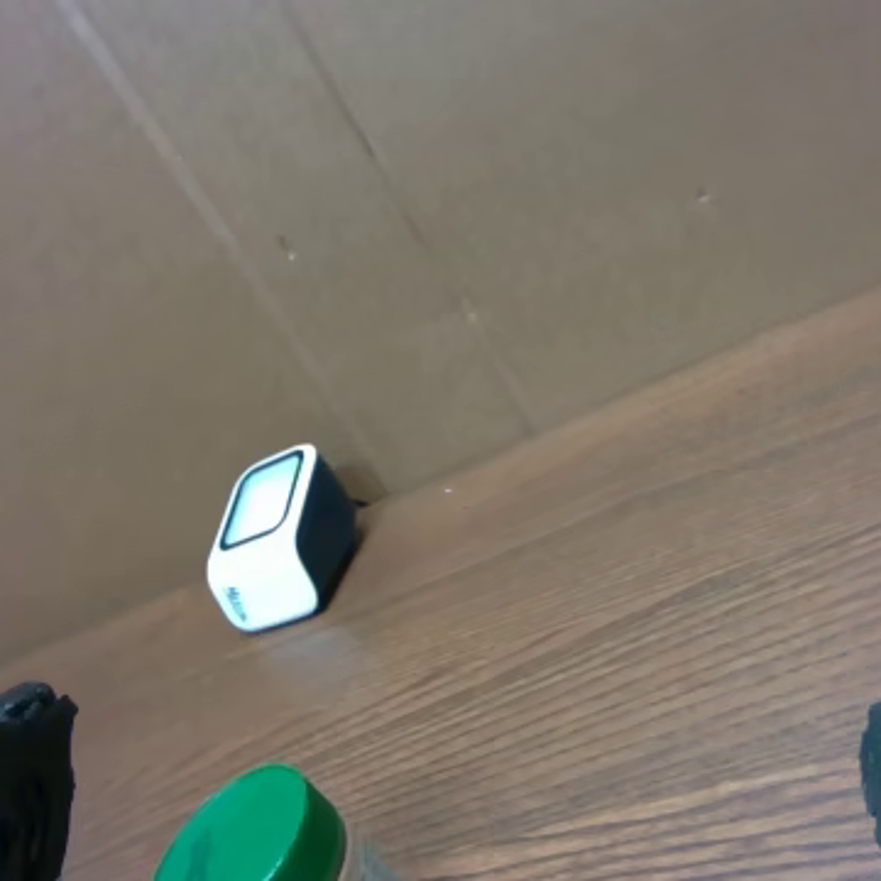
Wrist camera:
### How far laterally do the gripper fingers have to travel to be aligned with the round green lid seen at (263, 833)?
Left by 3 in.

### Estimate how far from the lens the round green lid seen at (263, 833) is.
11 in.

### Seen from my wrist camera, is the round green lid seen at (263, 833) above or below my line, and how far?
Down by 7 in.

